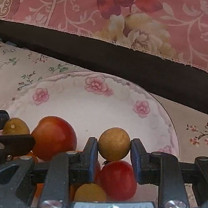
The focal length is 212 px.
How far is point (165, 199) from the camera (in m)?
0.061
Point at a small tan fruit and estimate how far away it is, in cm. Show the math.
Location: (114, 144)
Edges: (112, 128), (116, 161)
Span in the image = √((116 − 112)² + (161 − 128)²) = 33 px
Physical span ≈ 2.3 cm
Depth = focal length × physical span / span in the image = 212 × 2.3 / 33 = 14.8 cm
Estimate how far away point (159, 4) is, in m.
0.204
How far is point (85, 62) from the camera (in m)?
0.287
